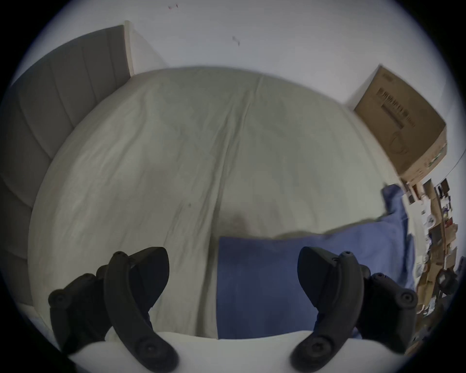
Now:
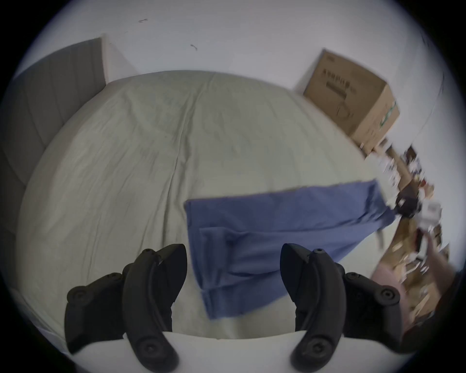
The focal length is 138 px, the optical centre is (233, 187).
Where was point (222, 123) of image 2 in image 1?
[285, 188]
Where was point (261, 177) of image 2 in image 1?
hidden
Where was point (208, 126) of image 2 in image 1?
[264, 196]
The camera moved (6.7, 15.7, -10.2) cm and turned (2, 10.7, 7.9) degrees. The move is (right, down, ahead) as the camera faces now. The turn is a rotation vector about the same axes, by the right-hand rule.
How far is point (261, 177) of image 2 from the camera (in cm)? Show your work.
Match in image 1: hidden, so can't triangulate
Depth ≈ 25.2 cm
